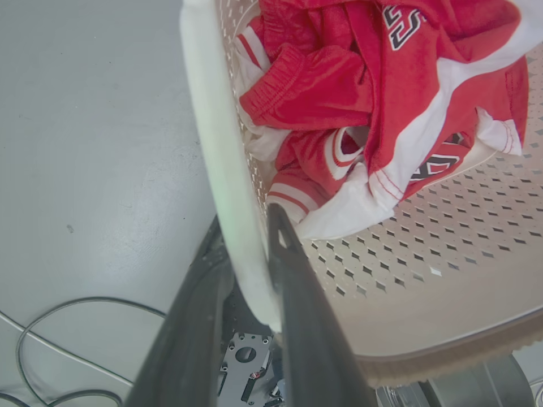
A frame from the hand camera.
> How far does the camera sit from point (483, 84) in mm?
Around 202 mm.
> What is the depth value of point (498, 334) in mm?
I'd say 142 mm.
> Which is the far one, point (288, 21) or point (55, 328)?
Point (55, 328) is the more distant one.
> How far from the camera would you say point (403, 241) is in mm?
I'd say 217 mm.
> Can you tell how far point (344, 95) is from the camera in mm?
178 mm.
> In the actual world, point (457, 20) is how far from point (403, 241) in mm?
I get 149 mm.
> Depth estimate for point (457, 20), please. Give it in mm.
Maybe 160 mm.
